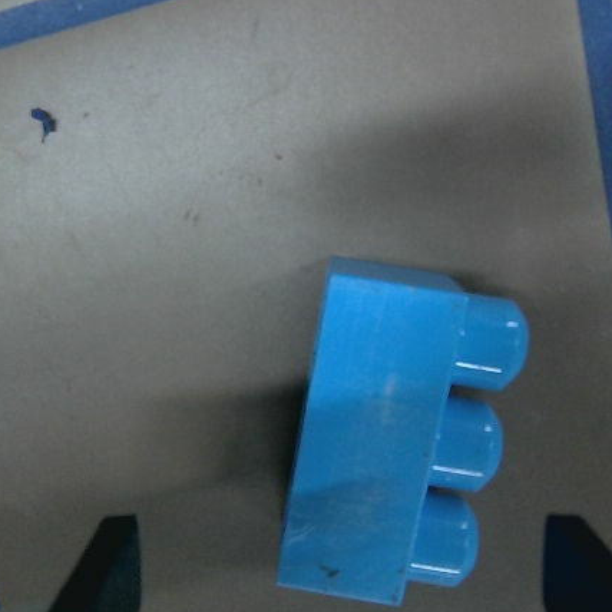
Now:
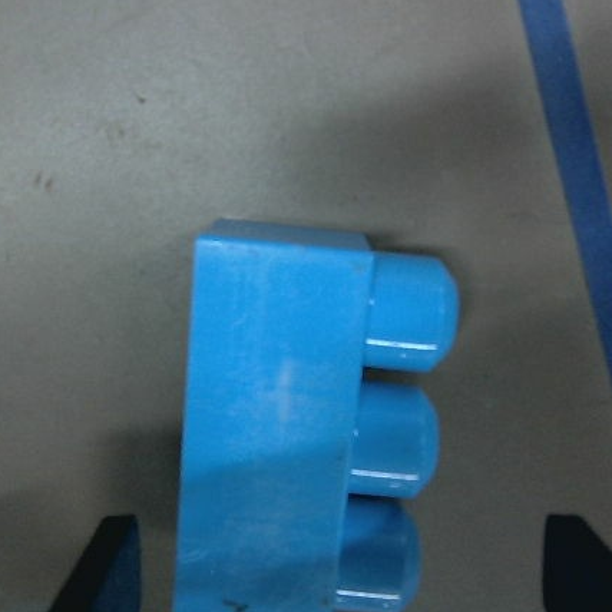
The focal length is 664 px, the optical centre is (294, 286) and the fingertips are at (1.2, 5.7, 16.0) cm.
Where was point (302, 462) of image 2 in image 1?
[395, 458]
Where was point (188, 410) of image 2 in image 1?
[307, 411]
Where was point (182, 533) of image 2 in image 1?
[293, 508]
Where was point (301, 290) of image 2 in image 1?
[409, 321]
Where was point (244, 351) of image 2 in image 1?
[359, 367]
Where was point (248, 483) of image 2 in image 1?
[351, 472]
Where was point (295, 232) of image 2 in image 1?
[402, 273]
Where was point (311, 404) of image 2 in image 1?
[407, 412]
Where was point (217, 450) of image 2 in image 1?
[329, 444]
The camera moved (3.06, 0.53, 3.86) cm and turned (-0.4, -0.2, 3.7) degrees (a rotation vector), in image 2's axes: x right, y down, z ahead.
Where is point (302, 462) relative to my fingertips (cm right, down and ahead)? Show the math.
In image 1: (395, 458)
Lens distortion: small
With the camera's turn undone = (395, 458) rotated by (0.4, 0.2, -3.7) degrees = (408, 446)
Parallax in x = 408 - 302 = 106 px
Pixels from centre = 408 - 294 = 114 px
Depth = (focal length * move right - pixels from centre * move ahead) / parallax = (664 * 3.06 - 114 * 3.86) / 106 = (2031.84 - 440.04) / 106 = 1591.8 / 106 = 15.0 cm
Right of the camera = (x - centre x) * depth / focal length = (302 - 294) * 15.0 / 664 = 0.2 cm
Down from the camera = (y - centre y) * depth / focal length = (462 - 286) * 15.0 / 664 = 4.0 cm
From the fingertips = (right, down, depth) - fingertips = (0.2, 4.0, 15.0) - (1.2, 5.7, 16.0) = (-1.0, -1.7, -1.0) cm
If I closed now, would that point be between the fingertips? no
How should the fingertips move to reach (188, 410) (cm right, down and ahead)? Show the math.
In image 1: (307, 411)
Lens distortion: small
With the camera's turn undone = (307, 411) rotated by (0.4, 0.2, -3.7) degrees = (317, 405)
Parallax in x = 317 - 188 = 129 px
Pixels from centre = 317 - 294 = 23 px
Depth = (focal length * move right - pixels from centre * move ahead) / parallax = (664 * 3.06 - 23 * 3.86) / 129 = (2031.84 - 88.78) / 129 = 1943.06 / 129 = 15.1 cm
Right of the camera = (x - centre x) * depth / focal length = (188 - 294) * 15.1 / 664 = -2.4 cm
Down from the camera = (y - centre y) * depth / focal length = (410 - 286) * 15.1 / 664 = 2.8 cm
From the fingertips = (right, down, depth) - fingertips = (-2.4, 2.8, 15.1) - (1.2, 5.7, 16.0) = (-3.6, -2.9, -0.9) cm
If I closed now, would that point be between the fingertips? no
